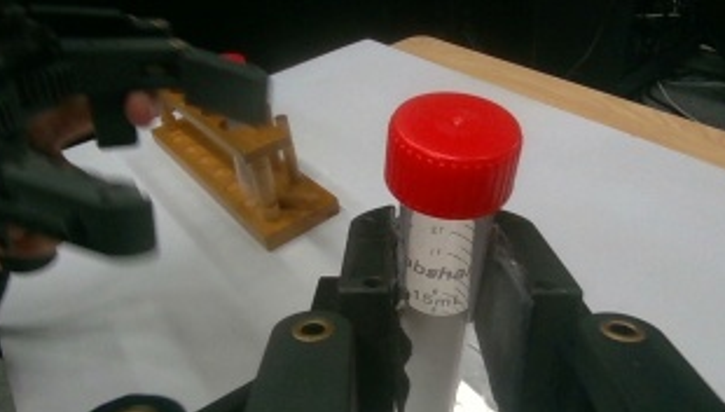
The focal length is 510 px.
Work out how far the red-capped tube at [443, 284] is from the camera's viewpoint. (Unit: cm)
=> roughly 8.1 centimeters
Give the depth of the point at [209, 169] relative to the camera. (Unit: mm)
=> roughly 461 millimeters
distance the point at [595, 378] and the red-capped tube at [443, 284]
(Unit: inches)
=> roughly 1.1 inches
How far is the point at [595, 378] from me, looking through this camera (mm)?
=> roughly 61 millimeters
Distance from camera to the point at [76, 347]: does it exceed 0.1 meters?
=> yes
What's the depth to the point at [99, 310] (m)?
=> roughly 0.354 meters
